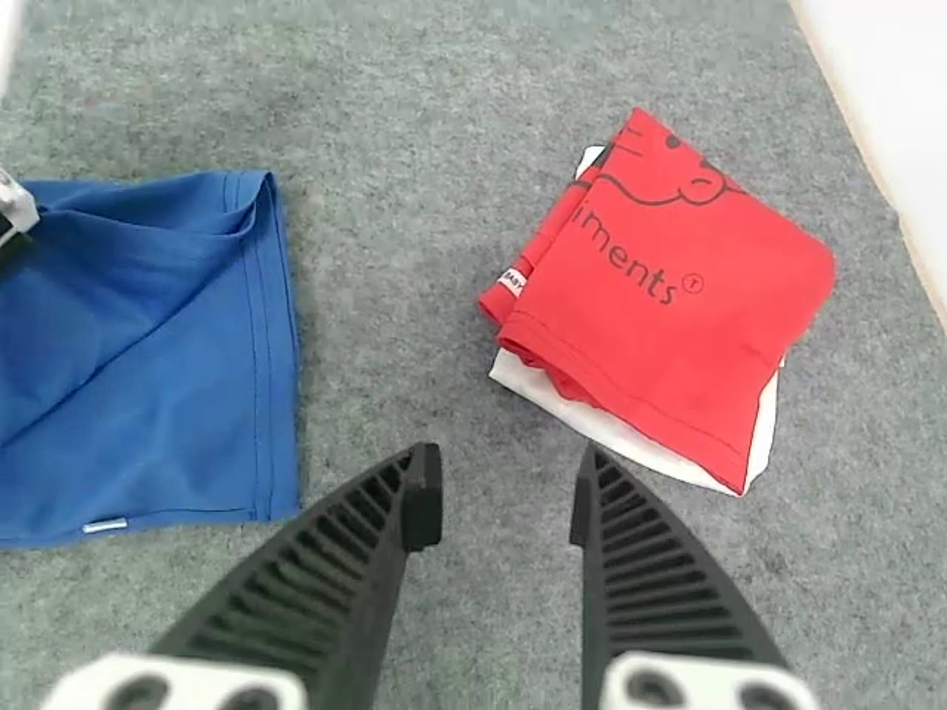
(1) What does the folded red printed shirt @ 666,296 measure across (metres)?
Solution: 0.169m
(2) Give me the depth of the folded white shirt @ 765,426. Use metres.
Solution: 0.376m
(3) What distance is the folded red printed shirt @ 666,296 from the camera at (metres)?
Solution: 0.358m
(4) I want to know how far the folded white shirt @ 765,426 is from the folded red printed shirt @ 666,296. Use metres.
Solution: 0.095m
